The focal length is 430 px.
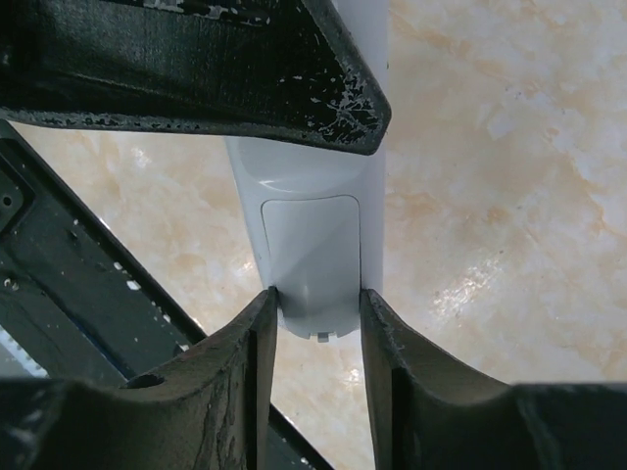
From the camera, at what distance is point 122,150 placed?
30.3cm

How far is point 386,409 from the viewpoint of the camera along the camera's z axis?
0.296ft

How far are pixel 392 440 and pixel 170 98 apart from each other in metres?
0.081

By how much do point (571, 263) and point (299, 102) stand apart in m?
0.240

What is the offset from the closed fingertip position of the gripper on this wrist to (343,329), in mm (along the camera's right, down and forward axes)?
(9, 12, 3)

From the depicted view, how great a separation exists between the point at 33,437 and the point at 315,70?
0.243ft

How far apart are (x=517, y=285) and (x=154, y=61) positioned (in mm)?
254

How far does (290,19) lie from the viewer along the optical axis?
0.078 m

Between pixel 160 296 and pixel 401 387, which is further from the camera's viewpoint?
pixel 160 296

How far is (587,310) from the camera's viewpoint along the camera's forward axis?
261mm

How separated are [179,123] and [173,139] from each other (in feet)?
0.741

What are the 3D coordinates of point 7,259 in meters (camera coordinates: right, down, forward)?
(-0.236, 0.019, 0.333)

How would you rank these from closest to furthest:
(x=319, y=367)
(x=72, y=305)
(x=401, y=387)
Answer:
1. (x=401, y=387)
2. (x=319, y=367)
3. (x=72, y=305)

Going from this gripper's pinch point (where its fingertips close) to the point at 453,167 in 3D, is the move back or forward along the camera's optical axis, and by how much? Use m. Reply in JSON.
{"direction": "forward", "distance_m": 0.113}

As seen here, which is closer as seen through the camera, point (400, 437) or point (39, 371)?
point (400, 437)

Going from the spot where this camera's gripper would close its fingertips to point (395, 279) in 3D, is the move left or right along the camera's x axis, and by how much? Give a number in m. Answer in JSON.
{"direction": "right", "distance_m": 0.053}

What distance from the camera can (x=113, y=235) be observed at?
32.1 cm

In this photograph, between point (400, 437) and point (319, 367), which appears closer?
point (400, 437)

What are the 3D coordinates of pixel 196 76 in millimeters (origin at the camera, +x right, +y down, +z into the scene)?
(-23, -31, 84)

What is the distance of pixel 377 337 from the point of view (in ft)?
0.341

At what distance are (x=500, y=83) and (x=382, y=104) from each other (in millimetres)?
195

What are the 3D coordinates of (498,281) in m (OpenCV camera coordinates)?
(0.119, 0.030, 0.268)

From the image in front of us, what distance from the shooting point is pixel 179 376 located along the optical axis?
7.5cm

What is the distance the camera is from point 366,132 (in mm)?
94

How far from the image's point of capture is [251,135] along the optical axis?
0.300 ft

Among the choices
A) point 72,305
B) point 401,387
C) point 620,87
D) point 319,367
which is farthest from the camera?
point 72,305

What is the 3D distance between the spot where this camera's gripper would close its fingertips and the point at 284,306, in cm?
1.3
